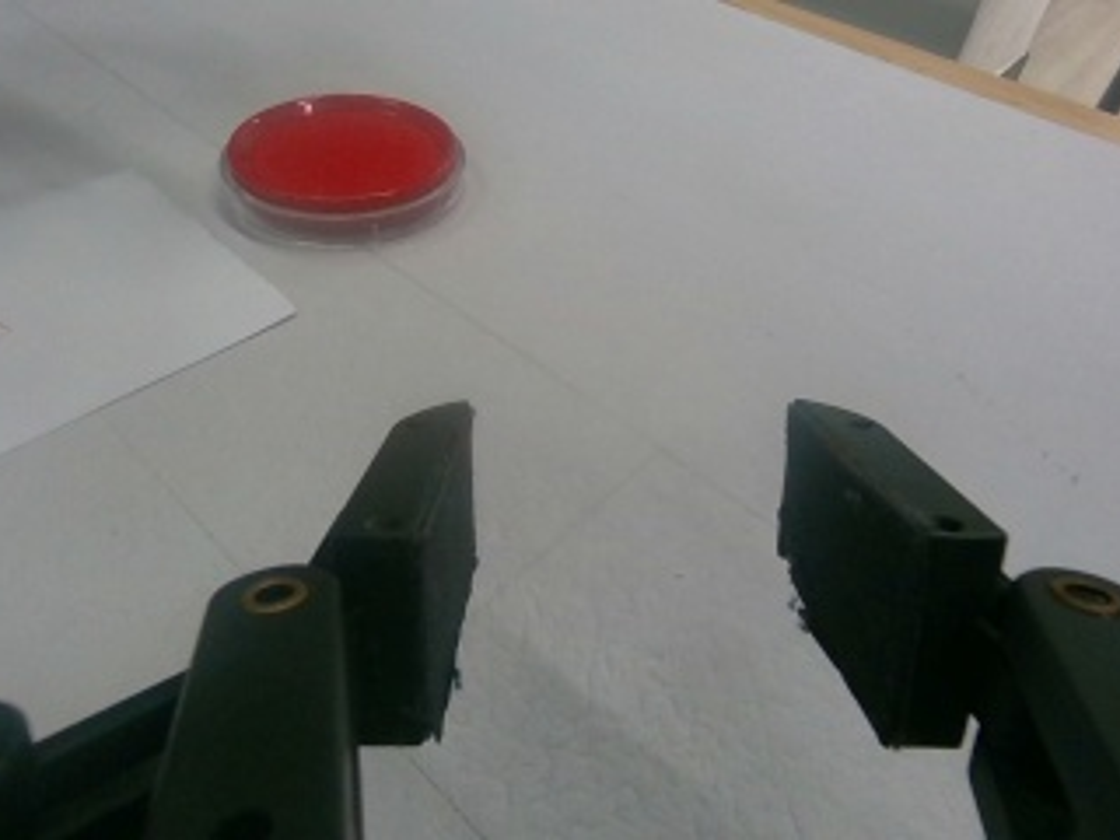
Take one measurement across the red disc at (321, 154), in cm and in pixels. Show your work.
True span: about 7.5 cm
Endpoints: (229, 154), (460, 154)
Span in pixels = 460 - 229 = 231 px
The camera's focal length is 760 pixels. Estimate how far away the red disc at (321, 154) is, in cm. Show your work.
Depth = focal length * true span / span in pixels = 760 * 7.5 / 231 = 24.7 cm
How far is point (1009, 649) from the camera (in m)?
0.066
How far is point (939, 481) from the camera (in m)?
0.079
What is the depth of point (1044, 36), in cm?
228.1
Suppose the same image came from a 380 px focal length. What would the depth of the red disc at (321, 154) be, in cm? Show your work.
Depth = focal length * true span / span in pixels = 380 * 7.5 / 231 = 12.3 cm
